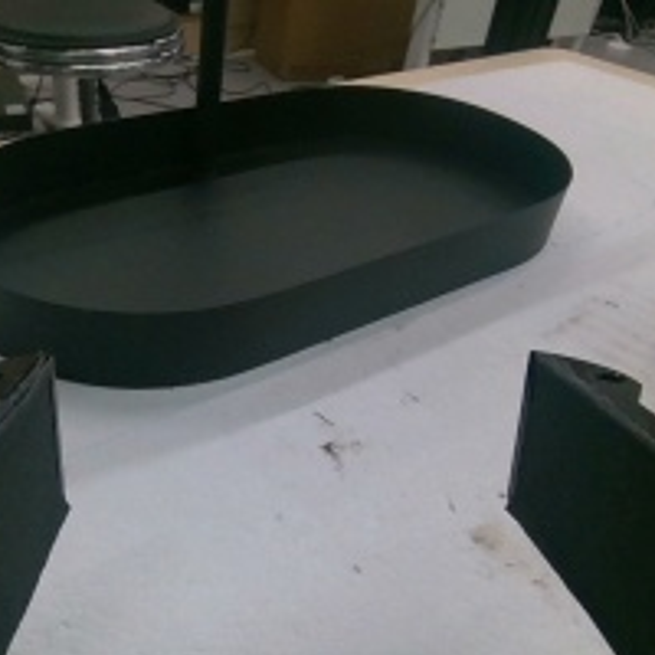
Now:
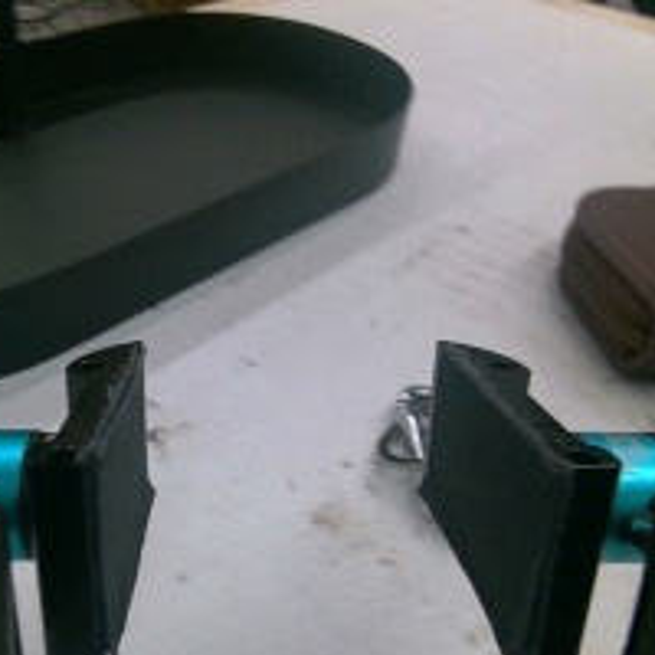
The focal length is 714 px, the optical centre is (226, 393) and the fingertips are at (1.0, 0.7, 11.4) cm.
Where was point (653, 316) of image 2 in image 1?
out of view
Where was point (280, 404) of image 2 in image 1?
[441, 436]
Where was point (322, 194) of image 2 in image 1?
[479, 259]
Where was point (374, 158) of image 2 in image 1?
[530, 232]
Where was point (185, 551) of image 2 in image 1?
[361, 548]
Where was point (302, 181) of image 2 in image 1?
[462, 246]
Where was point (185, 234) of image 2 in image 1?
[363, 280]
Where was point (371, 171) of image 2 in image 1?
[526, 243]
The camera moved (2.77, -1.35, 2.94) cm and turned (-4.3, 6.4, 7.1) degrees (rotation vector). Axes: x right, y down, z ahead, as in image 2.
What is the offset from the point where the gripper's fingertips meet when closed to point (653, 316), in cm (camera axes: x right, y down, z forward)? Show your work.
In image 1: out of view, so can't triangulate
Depth by eye ≈ 20.2 cm
Right of the camera = (x - centre x) * depth / focal length = (653 - 226) * 20.2 / 714 = 12.1 cm
Down from the camera = (y - centre y) * depth / focal length = (316 - 393) * 20.2 / 714 = -2.2 cm
Offset = (right, down, depth) - fingertips = (12.1, -2.2, 20.2) - (1.0, 0.7, 11.4) = (11.1, -2.9, 8.8) cm
Between the fingers? no
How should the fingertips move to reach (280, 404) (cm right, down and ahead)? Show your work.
In image 1: (441, 436)
Lens distortion: small
With the camera's turn undone = (441, 436) rotated by (4.3, -6.4, -7.1) degrees = (357, 361)
Disparity in x = 357 - 280 = 77 px
Pixels from centre = 357 - 226 = 131 px
Depth = (focal length * move right - pixels from centre * move ahead) / disparity = (714 * 2.77 - 131 * 2.94) / 77 = (1977.78 - 385.14) / 77 = 1592.64 / 77 = 20.7 cm
Right of the camera = (x - centre x) * depth / focal length = (280 - 226) * 20.7 / 714 = 1.6 cm
Down from the camera = (y - centre y) * depth / focal length = (404 - 393) * 20.7 / 714 = 0.3 cm
Offset = (right, down, depth) - fingertips = (1.6, 0.3, 20.7) - (1.0, 0.7, 11.4) = (0.6, -0.4, 9.3) cm
Between the fingers? no
